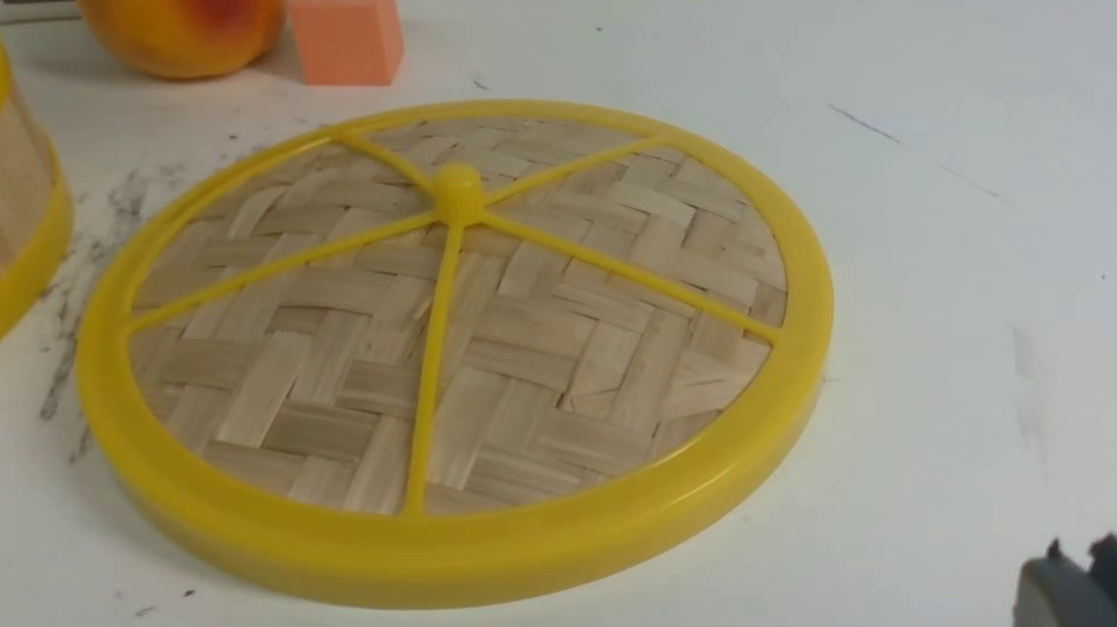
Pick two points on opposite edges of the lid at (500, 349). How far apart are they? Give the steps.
Actual size ≈ 20.7 cm
Endpoints: (83, 394), (830, 314)
Size in pixels = sqrt((830 - 83)^2 + (394 - 314)^2) = 751 px
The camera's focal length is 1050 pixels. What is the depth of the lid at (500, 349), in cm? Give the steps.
Distance = focal length * actual size / size in pixels = 1050 * 20.7 / 751 = 28.9 cm
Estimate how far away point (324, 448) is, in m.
0.263
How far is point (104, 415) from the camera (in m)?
0.278
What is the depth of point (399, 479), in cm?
25.7
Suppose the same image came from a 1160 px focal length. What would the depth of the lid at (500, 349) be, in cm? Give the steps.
Distance = focal length * actual size / size in pixels = 1160 * 20.7 / 751 = 32.0 cm
